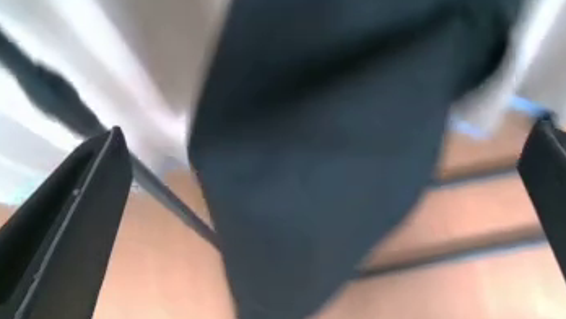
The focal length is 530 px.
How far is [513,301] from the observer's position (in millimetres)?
1136

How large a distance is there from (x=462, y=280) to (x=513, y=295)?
10.8 centimetres

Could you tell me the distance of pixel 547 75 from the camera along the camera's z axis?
1.157 meters

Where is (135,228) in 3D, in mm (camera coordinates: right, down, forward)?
(-366, 173, 1330)

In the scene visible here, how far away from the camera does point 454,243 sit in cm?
120.5

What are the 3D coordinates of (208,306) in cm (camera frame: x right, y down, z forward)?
(-17.1, 34.3, 123.4)

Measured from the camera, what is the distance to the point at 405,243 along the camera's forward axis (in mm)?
1218

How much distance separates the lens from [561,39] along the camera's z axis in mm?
1038

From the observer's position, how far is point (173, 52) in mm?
863

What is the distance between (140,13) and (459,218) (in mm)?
844

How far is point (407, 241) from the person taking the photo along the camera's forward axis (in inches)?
48.03

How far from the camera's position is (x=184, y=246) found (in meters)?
1.299

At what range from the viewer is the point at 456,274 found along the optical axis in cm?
117.8

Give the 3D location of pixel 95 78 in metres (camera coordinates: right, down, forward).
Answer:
(-0.310, -0.133, 0.886)
